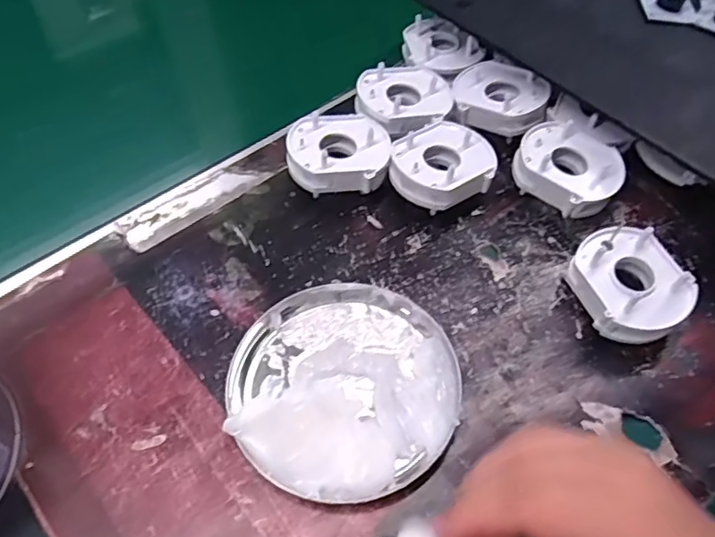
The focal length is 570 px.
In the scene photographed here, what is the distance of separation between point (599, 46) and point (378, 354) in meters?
0.307

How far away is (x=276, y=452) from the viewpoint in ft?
0.961

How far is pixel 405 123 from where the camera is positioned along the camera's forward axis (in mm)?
418

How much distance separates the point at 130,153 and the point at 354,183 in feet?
2.144

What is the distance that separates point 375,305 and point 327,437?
0.098 m

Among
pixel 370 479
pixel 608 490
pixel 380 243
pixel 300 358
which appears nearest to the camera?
pixel 608 490

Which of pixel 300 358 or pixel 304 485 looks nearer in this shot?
pixel 304 485

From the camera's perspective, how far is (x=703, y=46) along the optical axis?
1.457ft

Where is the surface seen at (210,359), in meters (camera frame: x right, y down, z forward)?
(-0.088, 0.055, 0.343)

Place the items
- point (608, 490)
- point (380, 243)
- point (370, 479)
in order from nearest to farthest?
point (608, 490) < point (370, 479) < point (380, 243)

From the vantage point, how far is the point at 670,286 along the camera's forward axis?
334 millimetres

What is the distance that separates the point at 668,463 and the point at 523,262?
146mm

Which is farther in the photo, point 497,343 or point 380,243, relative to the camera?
point 380,243

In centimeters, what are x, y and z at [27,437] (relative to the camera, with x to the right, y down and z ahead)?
(-18.2, 9.3, 31.6)

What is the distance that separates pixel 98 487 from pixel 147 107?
0.749 metres

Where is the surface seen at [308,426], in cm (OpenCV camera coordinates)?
(-2.5, 8.2, 29.2)

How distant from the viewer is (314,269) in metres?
0.378

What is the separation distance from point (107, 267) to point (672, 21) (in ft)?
1.507

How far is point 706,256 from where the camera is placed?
38.1 cm

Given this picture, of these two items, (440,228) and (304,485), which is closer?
(304,485)

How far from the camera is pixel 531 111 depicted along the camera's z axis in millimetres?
419

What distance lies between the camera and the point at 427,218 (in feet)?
1.317

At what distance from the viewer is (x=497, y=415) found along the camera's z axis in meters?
0.319
